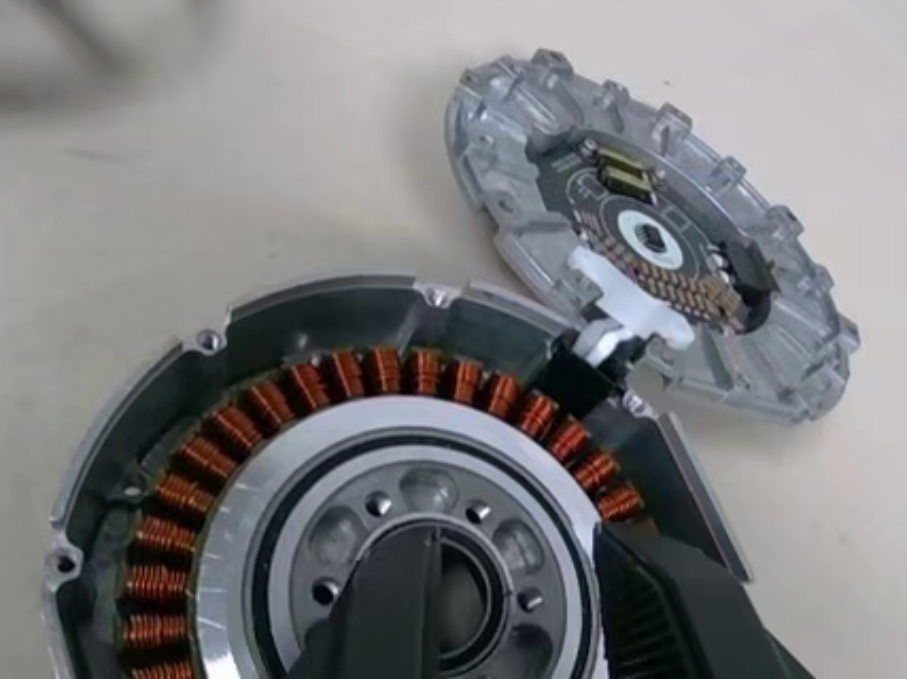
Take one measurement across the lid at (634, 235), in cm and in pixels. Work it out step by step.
True size: about 8.9 cm
Edges: (462, 77), (824, 410)
Size in pixels = sqrt((824 - 462)^2 + (410 - 77)^2) = 492 px
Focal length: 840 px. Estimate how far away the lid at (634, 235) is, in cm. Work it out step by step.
Depth = focal length * true size / size in pixels = 840 * 8.9 / 492 = 15.2 cm
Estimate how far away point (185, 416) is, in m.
0.119
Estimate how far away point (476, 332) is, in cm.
13.1
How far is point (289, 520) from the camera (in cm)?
10.9
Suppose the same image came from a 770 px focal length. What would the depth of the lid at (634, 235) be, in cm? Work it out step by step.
Depth = focal length * true size / size in pixels = 770 * 8.9 / 492 = 13.9 cm
